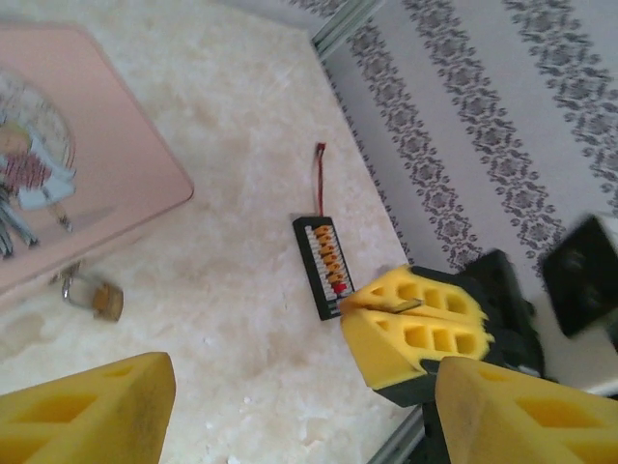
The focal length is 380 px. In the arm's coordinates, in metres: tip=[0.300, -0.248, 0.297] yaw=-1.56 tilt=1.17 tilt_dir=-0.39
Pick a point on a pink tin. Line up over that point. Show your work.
Pink tin: at (115, 163)
Going straight down, the gripper lands at: (39, 431)
Offset right in the picture ≈ -0.026 m (measured parallel to the ground, though from here the point appears right of the landing spot)
Offset up in the picture ≈ 0.180 m
Picture right, in the arm's axes = (cos(yaw), sin(yaw)) = (cos(-1.56), sin(-1.56)) = (0.011, -1.000)
Picture up, in the arm's axes = (-sin(yaw), cos(yaw)) = (1.000, 0.011)
Move = offset right × picture right + offset up × picture up = -0.026 × (0.011, -1.000) + 0.180 × (1.000, 0.011) = (0.180, 0.028) m
New position = tip + move = (0.300, -0.248) + (0.180, 0.028) = (0.480, -0.220) m
Distance to move = √(0.180² + 0.028²) = 0.182 m
Lined up before the move (within 0.02 m)? 0.182 ≥ 0.02, so no
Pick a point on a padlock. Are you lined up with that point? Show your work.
Padlock: at (96, 298)
Going straight down, the gripper lands at: (39, 431)
Offset right in the picture ≈ 0.004 m
Offset up in the picture ≈ 0.097 m
Picture right, in the arm's axes = (cos(yaw), sin(yaw)) = (cos(-1.56), sin(-1.56)) = (0.011, -1.000)
Picture up, in the arm's axes = (-sin(yaw), cos(yaw)) = (1.000, 0.011)
Move = offset right × picture right + offset up × picture up = 0.004 × (0.011, -1.000) + 0.097 × (1.000, 0.011) = (0.097, -0.003) m
New position = tip + move = (0.300, -0.248) + (0.097, -0.003) = (0.397, -0.251) m
Distance to move = √(0.097² + (-0.003)²) = 0.097 m
Lined up (within 0.02 m)? 0.097 ≥ 0.02, so no
